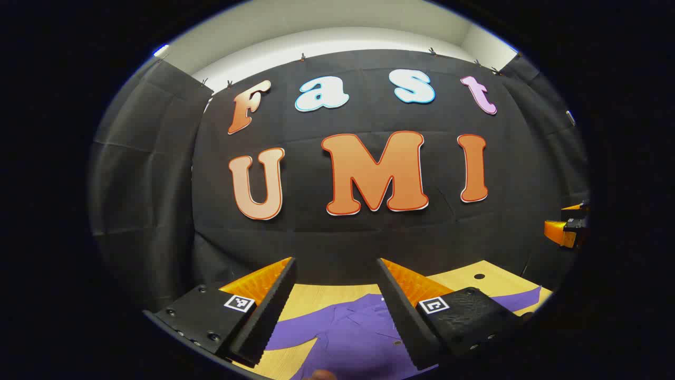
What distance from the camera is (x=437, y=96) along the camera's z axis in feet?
1.722

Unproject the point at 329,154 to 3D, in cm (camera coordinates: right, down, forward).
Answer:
(-2.6, -16.9, 62.8)

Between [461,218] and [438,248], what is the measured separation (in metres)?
0.174

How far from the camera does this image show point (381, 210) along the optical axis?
606 mm

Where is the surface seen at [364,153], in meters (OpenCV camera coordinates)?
(0.101, -0.168, 0.592)

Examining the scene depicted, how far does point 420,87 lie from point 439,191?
52.8 centimetres

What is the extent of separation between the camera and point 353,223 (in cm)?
63.3

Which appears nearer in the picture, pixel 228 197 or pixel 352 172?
pixel 352 172

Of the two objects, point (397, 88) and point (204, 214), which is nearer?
point (397, 88)

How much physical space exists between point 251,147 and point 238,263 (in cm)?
71.0

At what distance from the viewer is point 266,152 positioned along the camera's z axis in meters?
0.685

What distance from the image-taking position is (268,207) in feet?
2.272

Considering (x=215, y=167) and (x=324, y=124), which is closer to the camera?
(x=324, y=124)

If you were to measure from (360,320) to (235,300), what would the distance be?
21.87 inches

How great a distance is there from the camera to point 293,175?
2.164 ft

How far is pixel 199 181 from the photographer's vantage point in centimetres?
76.4

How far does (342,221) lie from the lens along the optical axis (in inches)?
25.16

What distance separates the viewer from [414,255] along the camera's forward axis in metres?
0.612

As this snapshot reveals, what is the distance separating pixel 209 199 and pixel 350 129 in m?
0.849

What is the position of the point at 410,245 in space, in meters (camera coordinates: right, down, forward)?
(0.299, 0.237, 0.610)

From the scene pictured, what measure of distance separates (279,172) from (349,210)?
33.8 centimetres
